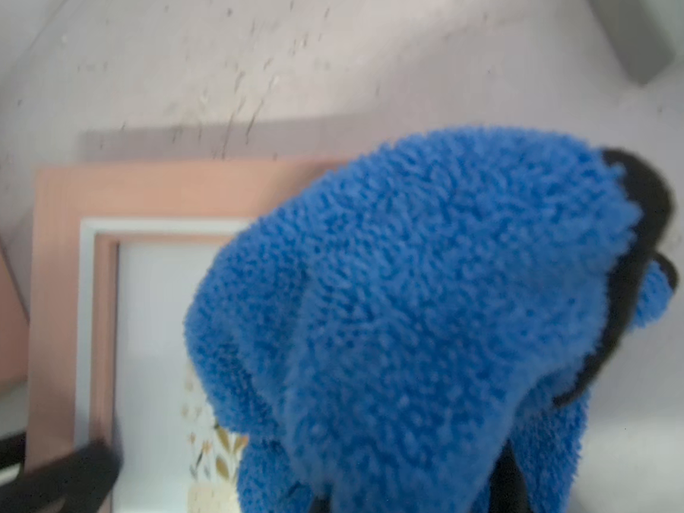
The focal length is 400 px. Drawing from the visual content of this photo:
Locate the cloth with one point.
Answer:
(407, 297)

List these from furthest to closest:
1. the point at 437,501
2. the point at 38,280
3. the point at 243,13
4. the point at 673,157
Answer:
the point at 38,280
the point at 243,13
the point at 673,157
the point at 437,501

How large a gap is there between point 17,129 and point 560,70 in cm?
21.4

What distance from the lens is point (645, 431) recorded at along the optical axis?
4.29 inches

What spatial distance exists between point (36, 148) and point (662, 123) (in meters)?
0.23

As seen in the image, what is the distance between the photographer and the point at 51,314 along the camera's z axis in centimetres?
16.2

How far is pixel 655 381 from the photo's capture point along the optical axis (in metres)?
0.11

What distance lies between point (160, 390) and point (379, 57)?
0.14 metres

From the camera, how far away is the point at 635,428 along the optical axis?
0.11m

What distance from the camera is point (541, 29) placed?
10.9cm

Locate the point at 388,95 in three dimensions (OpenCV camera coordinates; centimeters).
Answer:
(1.5, -4.9, 12.6)

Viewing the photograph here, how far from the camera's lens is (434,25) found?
0.12 m

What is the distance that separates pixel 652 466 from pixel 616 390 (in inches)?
0.84

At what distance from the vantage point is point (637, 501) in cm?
11.1

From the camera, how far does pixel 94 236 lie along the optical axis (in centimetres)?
15.6

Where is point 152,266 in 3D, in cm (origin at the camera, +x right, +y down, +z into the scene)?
(-7.0, 0.3, 15.9)

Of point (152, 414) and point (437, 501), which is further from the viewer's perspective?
point (152, 414)
